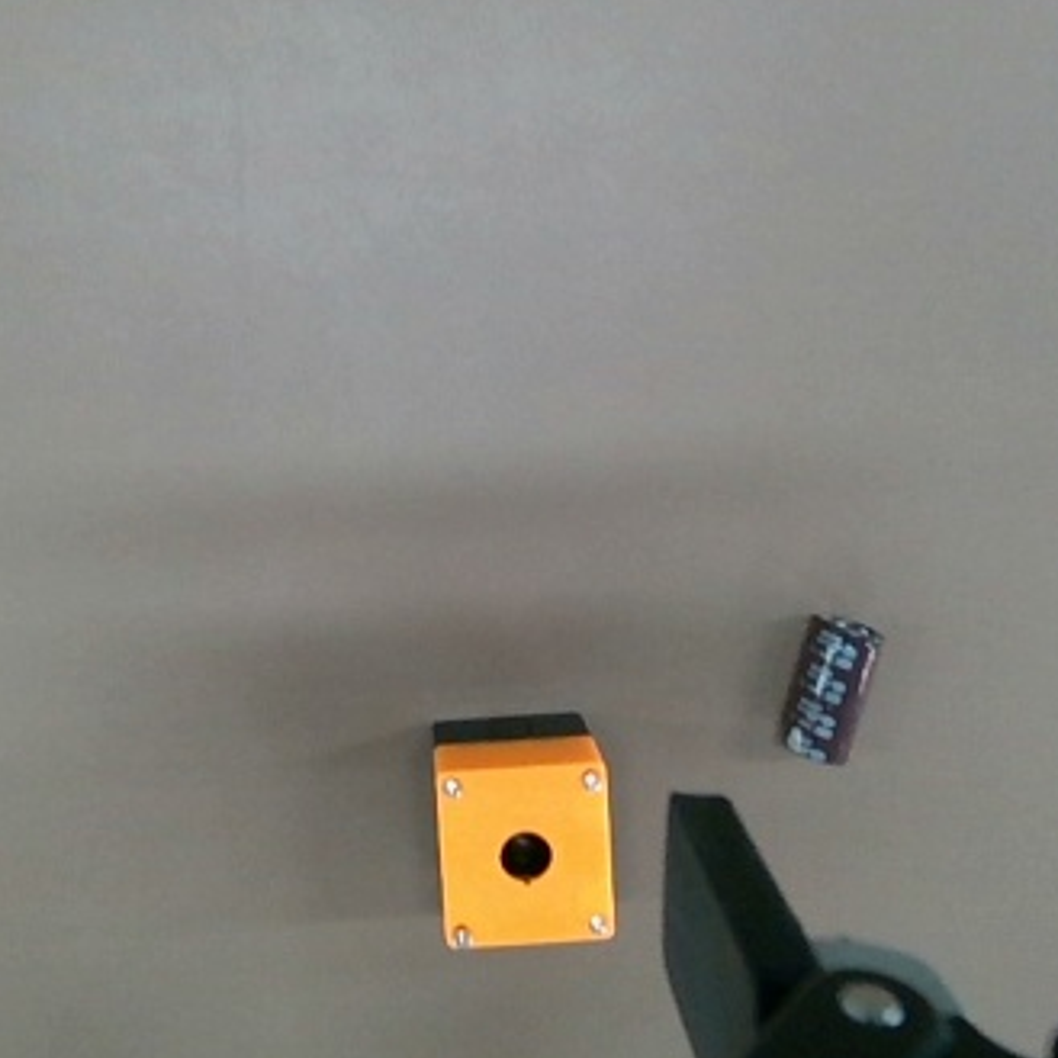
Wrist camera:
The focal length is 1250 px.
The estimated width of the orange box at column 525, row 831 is 0.074 m.
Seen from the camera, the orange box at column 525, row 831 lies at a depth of 0.527 m.
